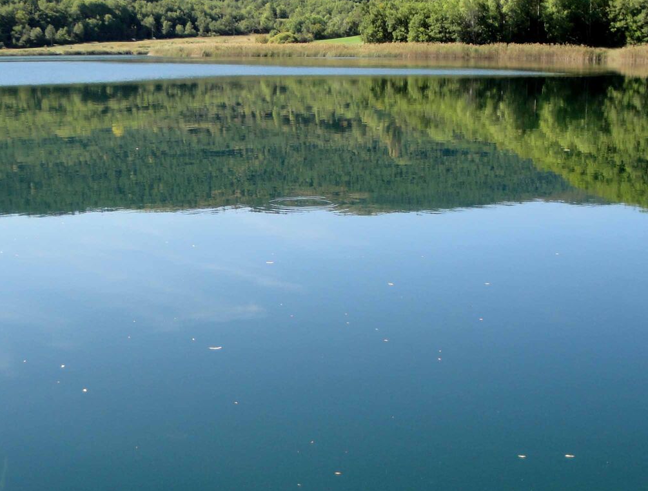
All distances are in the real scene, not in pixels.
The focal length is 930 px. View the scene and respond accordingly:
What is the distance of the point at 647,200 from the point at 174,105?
774 inches

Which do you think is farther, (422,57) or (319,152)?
(422,57)

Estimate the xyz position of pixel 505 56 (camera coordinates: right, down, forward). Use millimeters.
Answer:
(10809, -11373, 58014)

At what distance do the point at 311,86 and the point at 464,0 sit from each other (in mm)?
28223

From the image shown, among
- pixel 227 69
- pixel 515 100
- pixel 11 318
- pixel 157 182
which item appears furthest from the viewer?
pixel 227 69

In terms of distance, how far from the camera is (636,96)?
3225cm

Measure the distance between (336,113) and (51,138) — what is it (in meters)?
9.29

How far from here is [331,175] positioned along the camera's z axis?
59.6 feet

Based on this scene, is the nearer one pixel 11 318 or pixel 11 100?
pixel 11 318

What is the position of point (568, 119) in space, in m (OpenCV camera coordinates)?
(6.53, -3.38, 26.04)

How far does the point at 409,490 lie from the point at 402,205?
983 cm

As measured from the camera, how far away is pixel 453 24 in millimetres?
66857

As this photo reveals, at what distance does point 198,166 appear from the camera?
1903 centimetres

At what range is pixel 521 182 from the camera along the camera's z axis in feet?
57.7

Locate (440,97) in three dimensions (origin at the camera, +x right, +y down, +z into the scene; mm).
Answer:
(4061, -5200, 33651)

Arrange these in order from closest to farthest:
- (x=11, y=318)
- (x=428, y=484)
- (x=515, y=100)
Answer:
(x=428, y=484)
(x=11, y=318)
(x=515, y=100)

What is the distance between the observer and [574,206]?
15.4 m

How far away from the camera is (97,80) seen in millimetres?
45341

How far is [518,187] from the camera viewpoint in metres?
17.0

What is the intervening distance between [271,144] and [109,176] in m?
5.18

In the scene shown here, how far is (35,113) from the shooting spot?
29681mm

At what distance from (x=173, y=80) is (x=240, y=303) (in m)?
37.3

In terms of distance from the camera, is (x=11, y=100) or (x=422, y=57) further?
(x=422, y=57)
